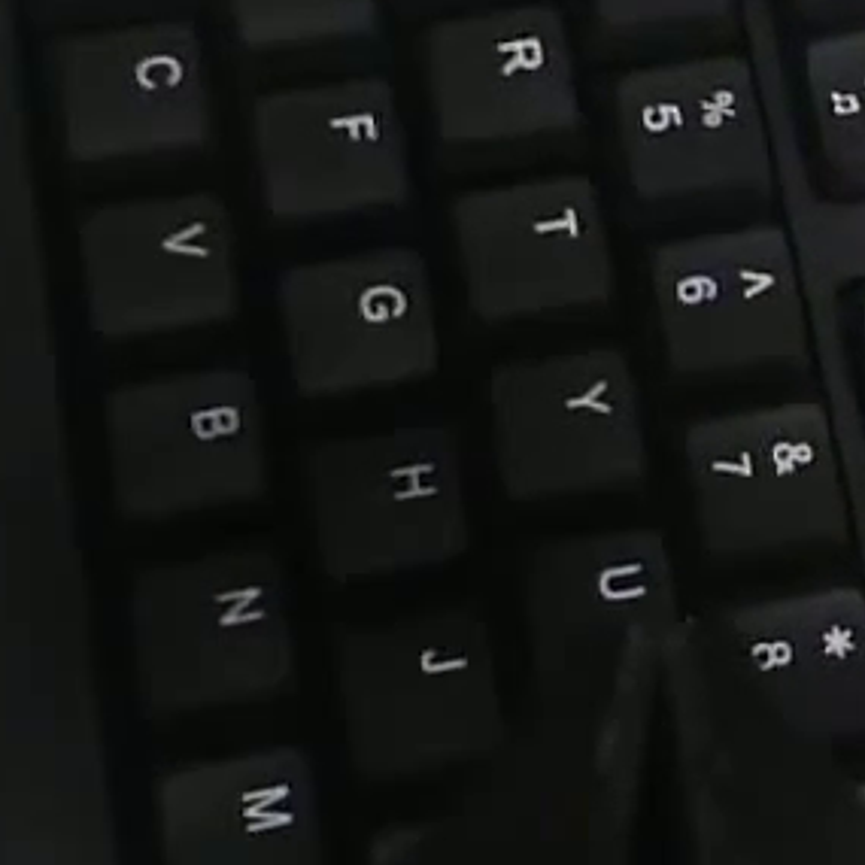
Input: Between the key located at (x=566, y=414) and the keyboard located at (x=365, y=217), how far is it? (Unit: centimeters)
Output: 3.0
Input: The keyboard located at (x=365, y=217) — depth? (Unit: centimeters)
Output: 15.7
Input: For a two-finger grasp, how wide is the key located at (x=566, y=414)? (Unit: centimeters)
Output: 1.5
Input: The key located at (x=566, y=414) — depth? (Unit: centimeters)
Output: 15.3
